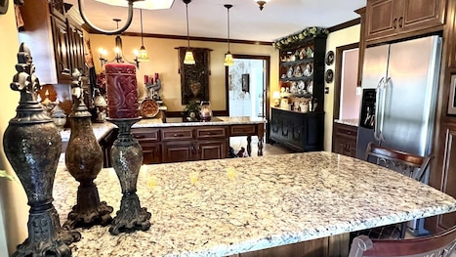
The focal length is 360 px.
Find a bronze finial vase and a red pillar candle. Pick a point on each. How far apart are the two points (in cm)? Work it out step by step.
Bronze finial vase: at (36, 169), depth ≈ 88.7 cm
Red pillar candle: at (121, 91), depth ≈ 97.4 cm
Difference across the image ≈ 27.0 cm
Depth difference = 97.4 - 88.7 = 8.7 cm
Total distance = sqrt(difference across the image^2 + depth difference^2) = sqrt(27.0^2 + 8.7^2) = 28.4 cm
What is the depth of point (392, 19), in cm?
263.3
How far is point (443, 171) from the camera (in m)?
2.274
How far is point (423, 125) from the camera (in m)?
2.320
